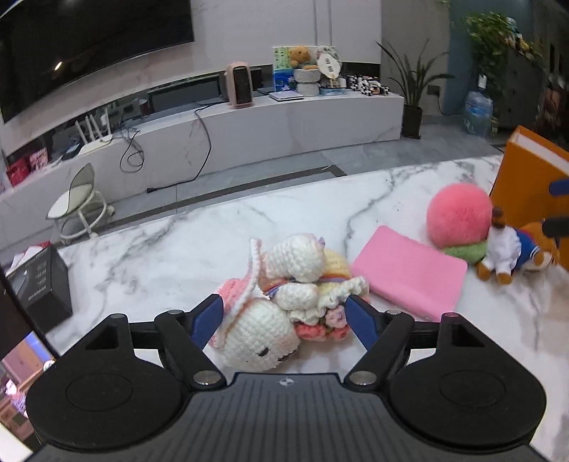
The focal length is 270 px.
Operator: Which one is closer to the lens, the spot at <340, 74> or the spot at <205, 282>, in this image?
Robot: the spot at <205, 282>
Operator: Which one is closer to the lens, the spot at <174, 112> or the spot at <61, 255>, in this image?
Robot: the spot at <61, 255>
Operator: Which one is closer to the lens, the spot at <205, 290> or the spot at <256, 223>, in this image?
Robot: the spot at <205, 290>
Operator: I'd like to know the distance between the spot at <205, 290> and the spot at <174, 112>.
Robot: approx. 1.370 m
